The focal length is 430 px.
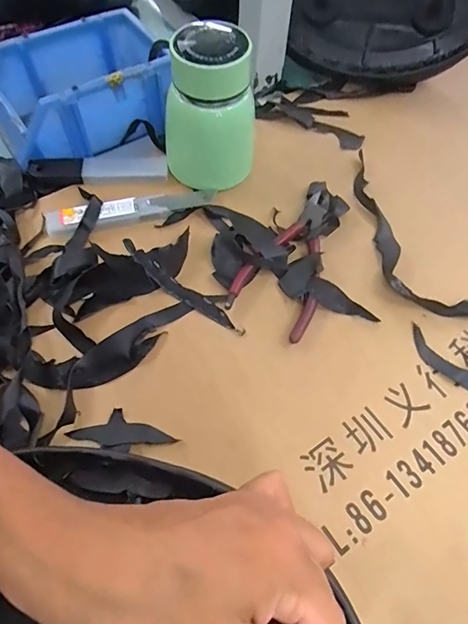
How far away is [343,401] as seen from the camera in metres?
0.31

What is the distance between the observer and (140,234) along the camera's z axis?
389mm

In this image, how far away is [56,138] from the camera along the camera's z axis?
0.41 meters

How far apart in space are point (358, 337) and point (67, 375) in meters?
0.22

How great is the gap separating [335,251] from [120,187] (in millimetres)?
211

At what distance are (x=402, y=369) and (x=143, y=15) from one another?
0.65 metres

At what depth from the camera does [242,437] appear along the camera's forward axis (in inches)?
11.64

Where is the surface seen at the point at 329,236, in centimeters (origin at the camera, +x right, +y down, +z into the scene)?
(8.4, -6.7, 38.3)

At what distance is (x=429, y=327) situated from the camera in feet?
1.14

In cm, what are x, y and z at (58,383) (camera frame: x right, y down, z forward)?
(-12.7, 5.2, 31.4)

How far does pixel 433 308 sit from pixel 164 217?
244 mm

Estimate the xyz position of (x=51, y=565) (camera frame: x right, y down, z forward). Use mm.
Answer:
(-59, 82, 141)

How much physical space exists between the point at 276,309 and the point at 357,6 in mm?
376

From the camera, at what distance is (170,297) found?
35.2 cm

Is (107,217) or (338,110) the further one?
(338,110)

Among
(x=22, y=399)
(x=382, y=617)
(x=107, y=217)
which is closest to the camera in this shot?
(x=382, y=617)

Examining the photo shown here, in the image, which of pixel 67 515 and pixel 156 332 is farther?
pixel 156 332

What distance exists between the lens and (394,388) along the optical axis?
0.32 m

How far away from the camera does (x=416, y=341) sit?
341 mm

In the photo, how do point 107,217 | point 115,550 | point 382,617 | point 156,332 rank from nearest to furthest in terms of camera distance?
point 115,550, point 382,617, point 156,332, point 107,217

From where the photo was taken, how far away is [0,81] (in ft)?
1.48

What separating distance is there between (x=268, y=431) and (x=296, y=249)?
0.16 m

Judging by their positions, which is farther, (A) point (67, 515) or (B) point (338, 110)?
(B) point (338, 110)
